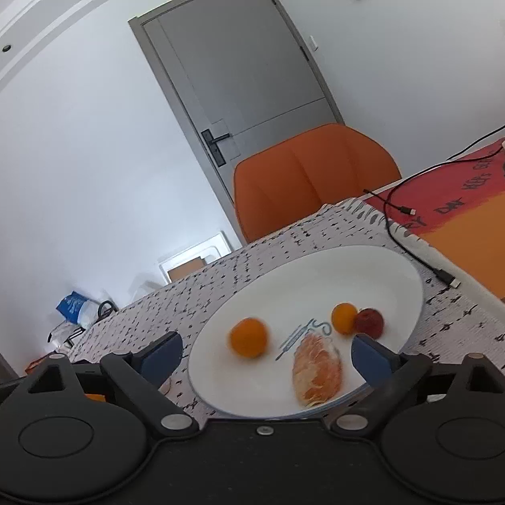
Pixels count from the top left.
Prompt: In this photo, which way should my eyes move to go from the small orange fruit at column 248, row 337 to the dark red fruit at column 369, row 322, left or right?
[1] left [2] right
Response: [2] right

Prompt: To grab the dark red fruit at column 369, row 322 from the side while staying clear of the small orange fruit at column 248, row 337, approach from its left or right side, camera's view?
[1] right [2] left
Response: [1] right

